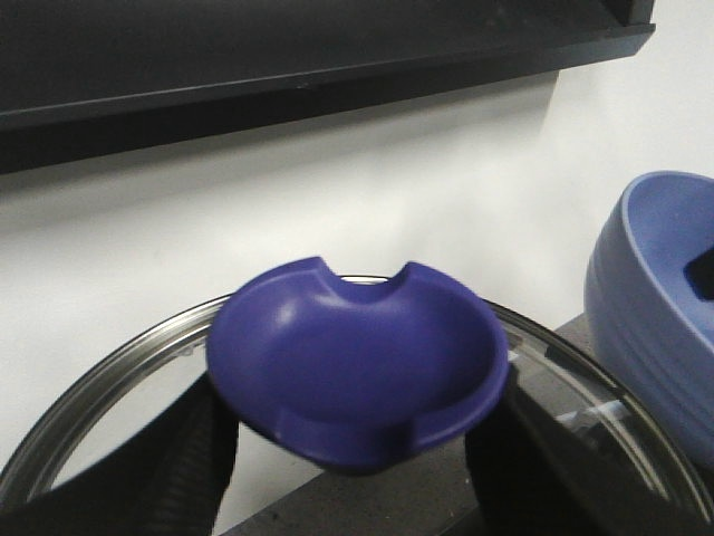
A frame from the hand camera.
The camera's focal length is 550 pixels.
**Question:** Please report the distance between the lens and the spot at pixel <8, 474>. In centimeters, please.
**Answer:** Depth: 13.6cm.

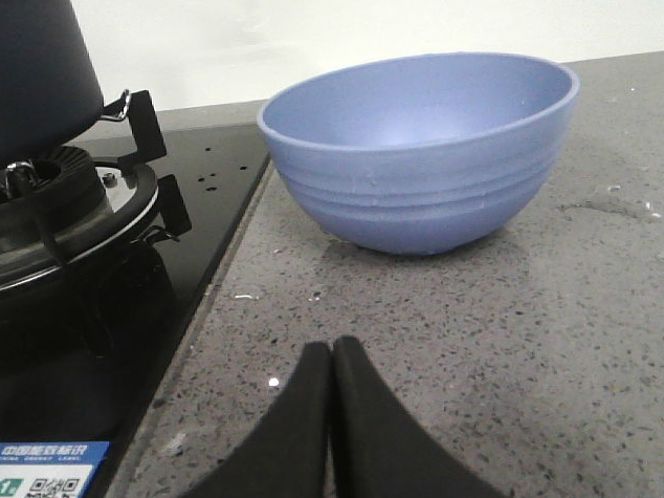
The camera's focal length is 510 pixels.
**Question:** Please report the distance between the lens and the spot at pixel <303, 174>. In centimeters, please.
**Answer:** Depth: 21.5cm.

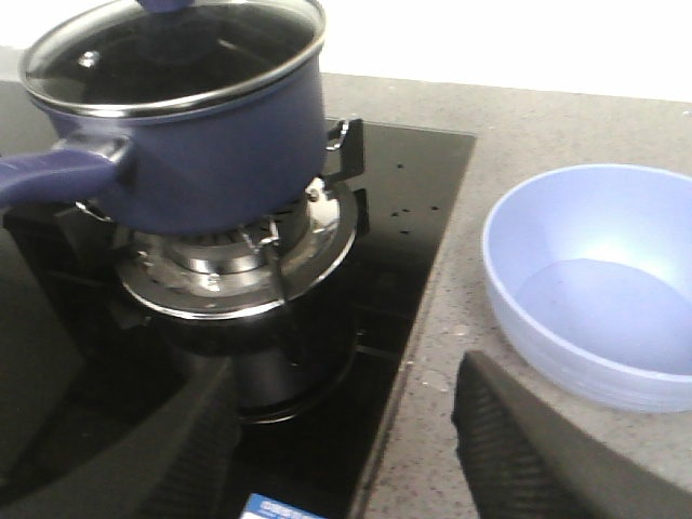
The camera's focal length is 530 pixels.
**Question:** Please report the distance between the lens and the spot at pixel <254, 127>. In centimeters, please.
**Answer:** Depth: 26.7cm.

